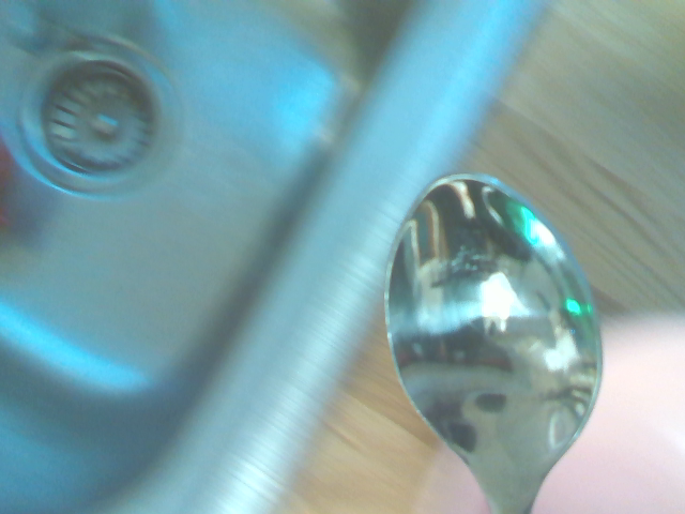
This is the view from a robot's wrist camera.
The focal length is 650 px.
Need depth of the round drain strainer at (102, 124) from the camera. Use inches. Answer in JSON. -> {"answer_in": 19.1}
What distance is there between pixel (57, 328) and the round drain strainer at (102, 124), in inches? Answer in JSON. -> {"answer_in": 6.0}
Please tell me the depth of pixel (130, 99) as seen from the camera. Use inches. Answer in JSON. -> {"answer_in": 19.1}
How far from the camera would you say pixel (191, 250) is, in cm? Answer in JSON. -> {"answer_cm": 48.2}
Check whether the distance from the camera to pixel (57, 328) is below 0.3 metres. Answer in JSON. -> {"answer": false}
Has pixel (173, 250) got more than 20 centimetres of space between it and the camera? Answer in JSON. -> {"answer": true}
